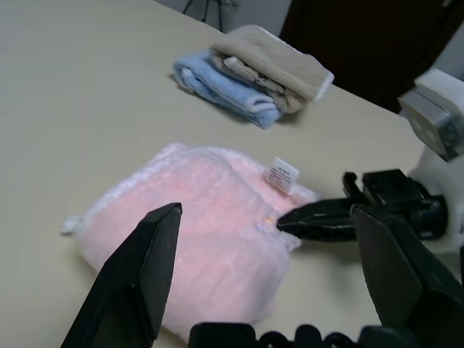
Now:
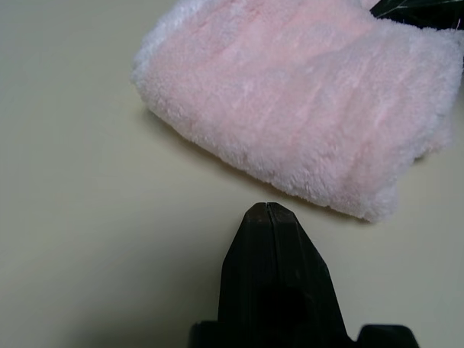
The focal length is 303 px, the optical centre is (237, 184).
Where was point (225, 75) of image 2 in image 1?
hidden
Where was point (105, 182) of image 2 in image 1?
[8, 340]
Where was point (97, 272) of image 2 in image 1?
out of view
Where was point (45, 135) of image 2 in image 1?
out of view
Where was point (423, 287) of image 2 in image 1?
out of view
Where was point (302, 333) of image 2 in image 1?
on the gripper
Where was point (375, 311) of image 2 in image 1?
out of view
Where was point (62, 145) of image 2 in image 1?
out of view
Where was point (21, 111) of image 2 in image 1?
out of view
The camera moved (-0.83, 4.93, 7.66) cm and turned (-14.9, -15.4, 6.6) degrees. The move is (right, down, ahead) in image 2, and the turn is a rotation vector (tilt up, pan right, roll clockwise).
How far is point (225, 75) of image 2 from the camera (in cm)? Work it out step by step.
Match in image 1: hidden, so can't triangulate
Depth ≈ 13.1 cm
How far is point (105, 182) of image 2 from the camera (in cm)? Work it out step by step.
Match in image 1: (8, 340)
Lens distortion: small
Corrected for the turn = (8, 340) rotated by (14.9, 15.4, -6.6) degrees = (141, 252)
Parallax in y = 252 − 182 = 70 px
Pixels from centre = 252 − 184 = 68 px
Depth = (focal length × move down − pixels from centre × move ahead) ÷ parallax = (303 × 4.93 − 68 × 7.66) ÷ 70 = (1493.79 − 520.88) ÷ 70 = 972.91 ÷ 70 = 13.9 cm
